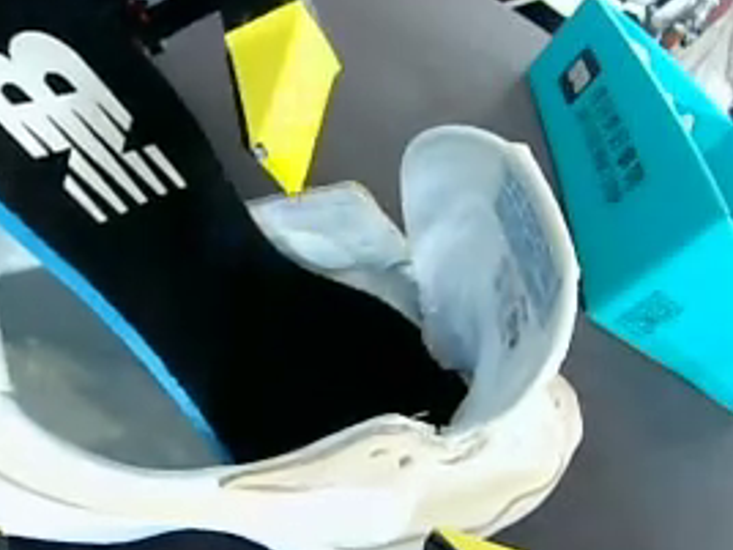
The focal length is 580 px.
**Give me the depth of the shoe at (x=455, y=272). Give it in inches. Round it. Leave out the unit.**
7

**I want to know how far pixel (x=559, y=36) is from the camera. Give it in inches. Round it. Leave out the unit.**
24

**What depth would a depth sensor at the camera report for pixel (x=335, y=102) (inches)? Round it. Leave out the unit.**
16

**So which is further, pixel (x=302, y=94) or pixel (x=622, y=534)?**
pixel (x=622, y=534)

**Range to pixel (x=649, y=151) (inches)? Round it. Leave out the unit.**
17

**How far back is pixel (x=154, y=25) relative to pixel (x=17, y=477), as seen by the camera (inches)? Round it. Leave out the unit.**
2

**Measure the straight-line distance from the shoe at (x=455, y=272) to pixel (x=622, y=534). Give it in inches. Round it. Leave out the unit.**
11

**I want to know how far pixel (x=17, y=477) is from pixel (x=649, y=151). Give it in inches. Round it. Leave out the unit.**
18

